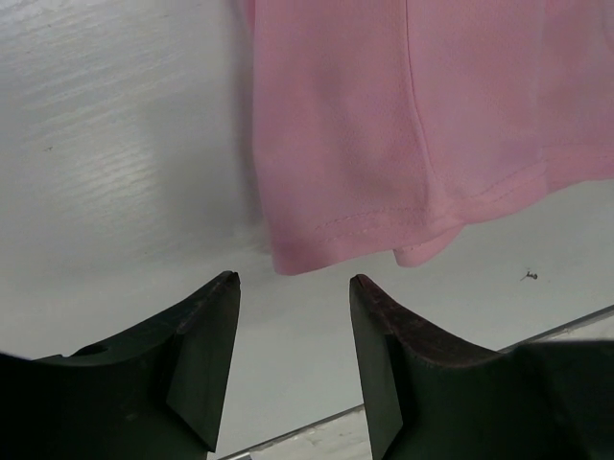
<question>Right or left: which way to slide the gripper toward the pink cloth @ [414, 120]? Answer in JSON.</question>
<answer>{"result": "right"}</answer>
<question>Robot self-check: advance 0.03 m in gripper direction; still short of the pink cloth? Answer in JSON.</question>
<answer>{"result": true}</answer>
